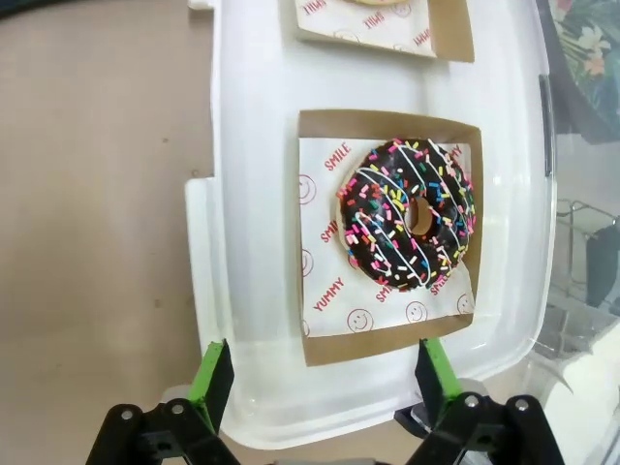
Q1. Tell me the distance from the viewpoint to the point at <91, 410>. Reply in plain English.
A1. The point at <91, 410> sits 19.8cm from the camera.

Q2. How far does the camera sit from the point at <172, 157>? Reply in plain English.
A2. The estimated depth of the point at <172, 157> from the camera is 18.7cm.

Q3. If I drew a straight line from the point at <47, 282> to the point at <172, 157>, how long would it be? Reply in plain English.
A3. The vector from the point at <47, 282> to the point at <172, 157> has a length of 11.4cm.

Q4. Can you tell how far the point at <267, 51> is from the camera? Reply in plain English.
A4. Along the camera's viewing axis, the point at <267, 51> is 19.0cm out.

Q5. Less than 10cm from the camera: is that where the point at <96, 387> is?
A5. No

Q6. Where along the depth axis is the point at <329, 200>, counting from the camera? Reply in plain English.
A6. Seen from the camera, the point at <329, 200> lies at a depth of 20.7cm.

